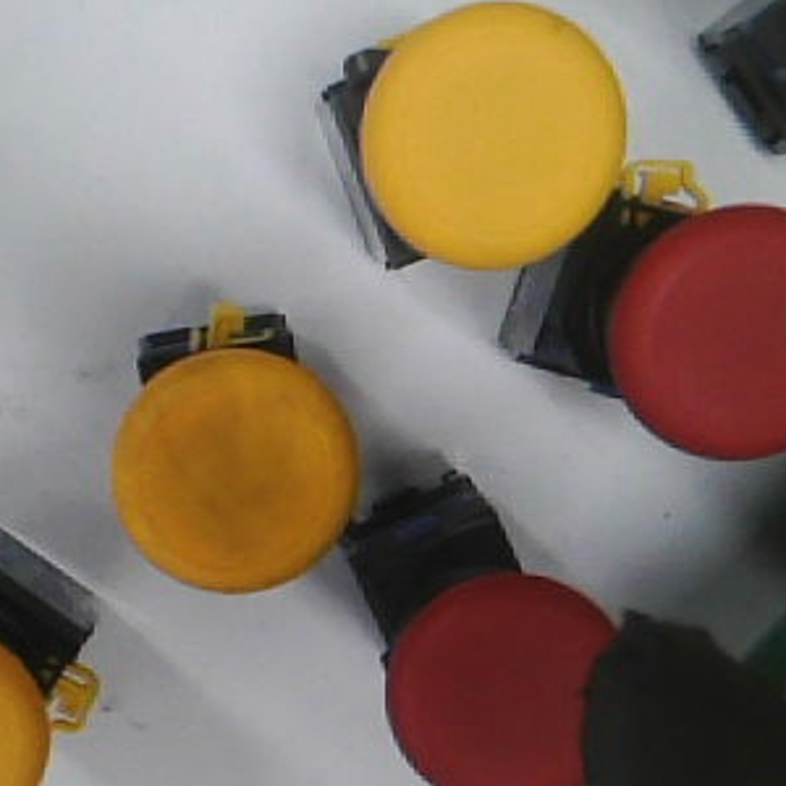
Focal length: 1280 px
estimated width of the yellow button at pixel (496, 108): 3.8 cm
